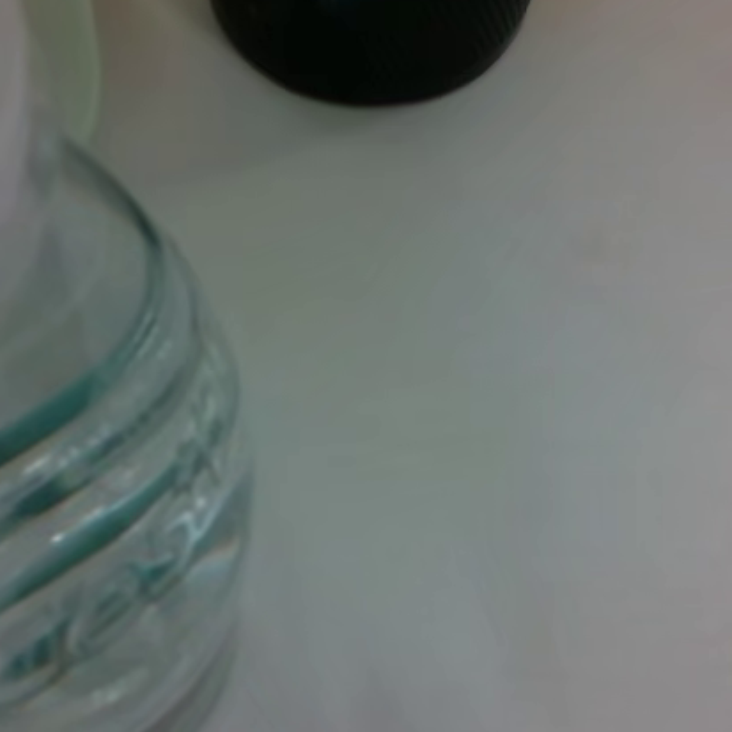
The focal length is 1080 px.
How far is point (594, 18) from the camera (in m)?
0.266
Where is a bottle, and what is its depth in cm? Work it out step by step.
Position in the image: (367, 39)
Opposite edges: (229, 38), (513, 38)
Apparent size = 513 - 229 = 284 px
Real size ≈ 6.7 cm
Distance from the camera = focal length * real size / apparent size = 1080 * 6.7 / 284 = 25.5 cm
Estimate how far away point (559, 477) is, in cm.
22.3
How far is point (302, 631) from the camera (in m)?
0.210
